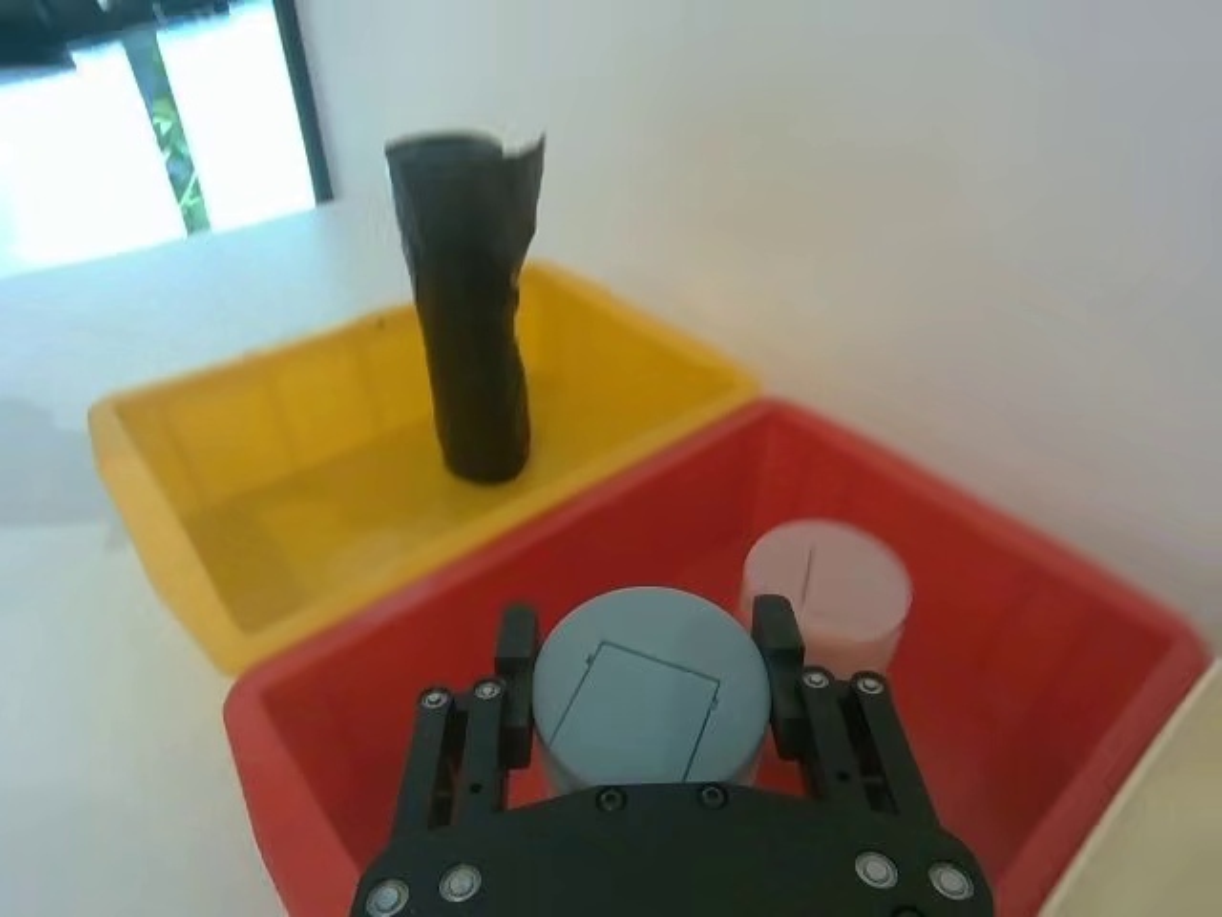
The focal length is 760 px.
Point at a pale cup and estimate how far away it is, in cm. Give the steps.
Position in the image: (820, 585)
Opposite edges: (745, 559), (903, 625)
Span in the image = sqrt((903 - 745)^2 + (625 - 559)^2) = 171 px
Real span: about 4.9 cm
Distance = focal length * real span / span in the image = 760 * 4.9 / 171 = 21.8 cm
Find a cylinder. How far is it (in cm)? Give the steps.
Position in the image: (636, 686)
Opposite edges: (534, 692), (766, 679)
Span in the image = sqrt((766 - 534)^2 + (692 - 679)^2) = 232 px
Real span: about 4.6 cm
Distance = focal length * real span / span in the image = 760 * 4.6 / 232 = 15.1 cm
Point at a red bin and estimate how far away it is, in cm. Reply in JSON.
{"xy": [1032, 669], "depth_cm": 26.7}
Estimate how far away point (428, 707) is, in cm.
14.5
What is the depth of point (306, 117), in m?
0.794
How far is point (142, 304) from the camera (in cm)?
53.6
